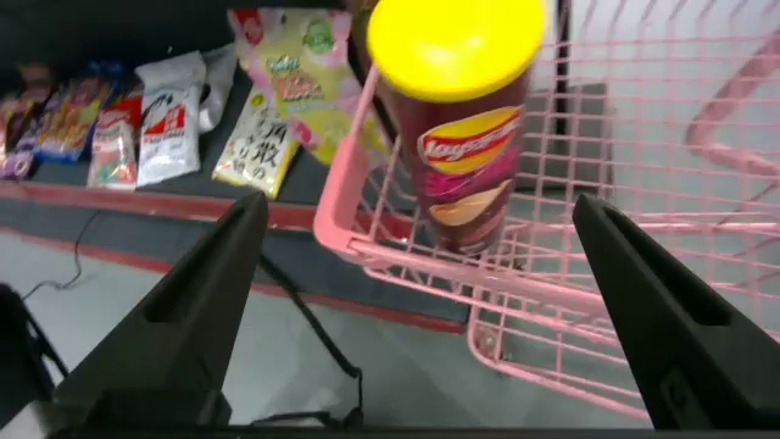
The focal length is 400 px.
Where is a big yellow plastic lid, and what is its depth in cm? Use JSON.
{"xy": [453, 48], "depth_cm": 15.1}
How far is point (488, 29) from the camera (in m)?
0.15
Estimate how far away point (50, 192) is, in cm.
80.5
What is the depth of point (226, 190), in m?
0.60
